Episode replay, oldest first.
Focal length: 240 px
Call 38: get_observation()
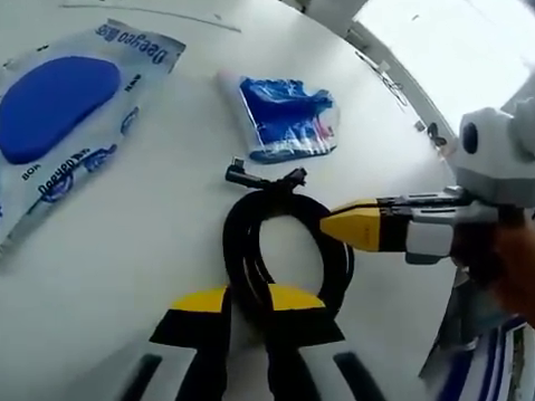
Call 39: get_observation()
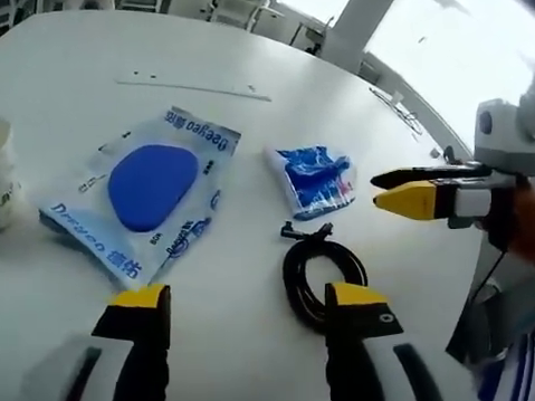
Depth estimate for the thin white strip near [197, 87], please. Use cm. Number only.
35.2
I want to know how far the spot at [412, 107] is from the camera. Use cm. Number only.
187.3
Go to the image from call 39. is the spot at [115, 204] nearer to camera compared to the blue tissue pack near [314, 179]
Yep.
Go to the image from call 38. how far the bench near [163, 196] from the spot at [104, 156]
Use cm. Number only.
4.4
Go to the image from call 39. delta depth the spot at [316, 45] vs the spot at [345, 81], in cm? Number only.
150.7
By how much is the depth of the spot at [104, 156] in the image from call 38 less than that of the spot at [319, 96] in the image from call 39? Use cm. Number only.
48.5
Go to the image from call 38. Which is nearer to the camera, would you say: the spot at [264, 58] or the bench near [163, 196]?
bench near [163, 196]
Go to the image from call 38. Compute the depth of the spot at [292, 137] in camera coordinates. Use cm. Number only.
21.6
